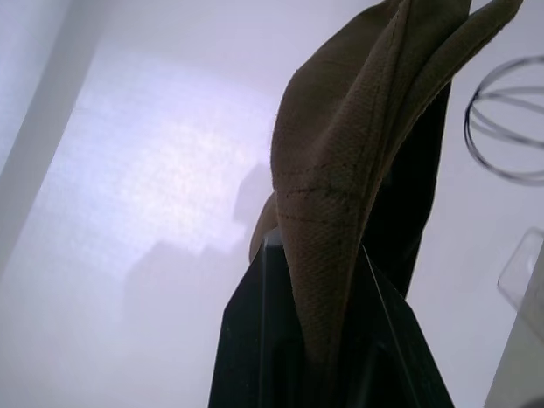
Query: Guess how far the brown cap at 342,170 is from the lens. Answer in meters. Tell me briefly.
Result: The z-distance from the camera to the brown cap at 342,170 is 0.060 meters.
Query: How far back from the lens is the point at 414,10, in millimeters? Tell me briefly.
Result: Seen from the camera, the point at 414,10 lies at a depth of 76 millimeters.
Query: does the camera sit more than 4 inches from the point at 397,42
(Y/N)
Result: N
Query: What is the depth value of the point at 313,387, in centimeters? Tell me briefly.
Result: The camera is separated from the point at 313,387 by 6.1 centimeters.
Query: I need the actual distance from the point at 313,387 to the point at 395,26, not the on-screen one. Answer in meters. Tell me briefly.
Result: Straight-line distance, the point at 313,387 to the point at 395,26: 0.074 meters.
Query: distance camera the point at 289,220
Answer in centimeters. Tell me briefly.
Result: The point at 289,220 is at a depth of 6.4 centimeters.
